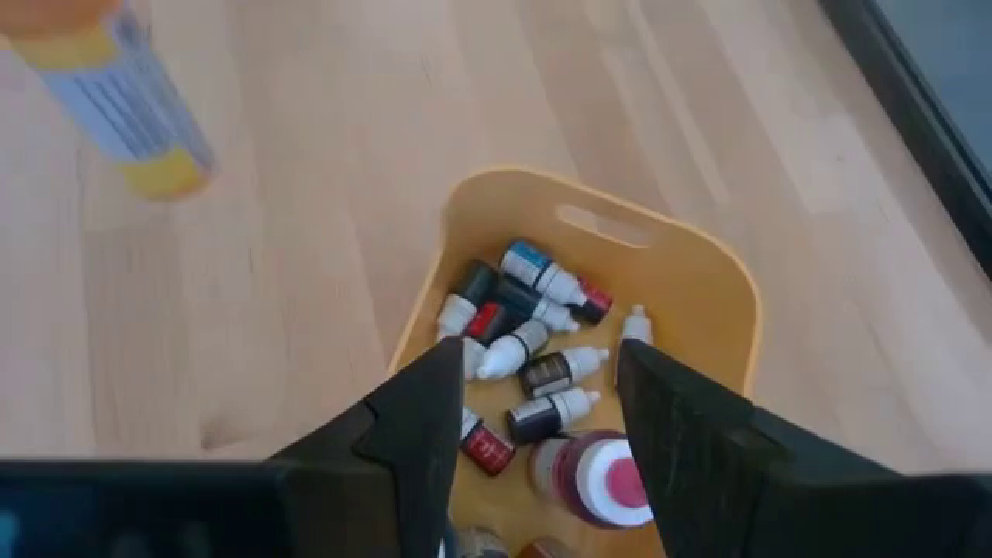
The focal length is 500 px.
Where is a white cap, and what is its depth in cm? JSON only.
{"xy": [608, 479], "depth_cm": 17.0}
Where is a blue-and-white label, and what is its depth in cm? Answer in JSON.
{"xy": [524, 262], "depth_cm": 26.0}
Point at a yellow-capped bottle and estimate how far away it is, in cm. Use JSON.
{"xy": [78, 37], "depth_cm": 15.1}
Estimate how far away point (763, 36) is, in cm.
37.0
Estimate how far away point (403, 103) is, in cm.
32.0
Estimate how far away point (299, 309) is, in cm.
27.1
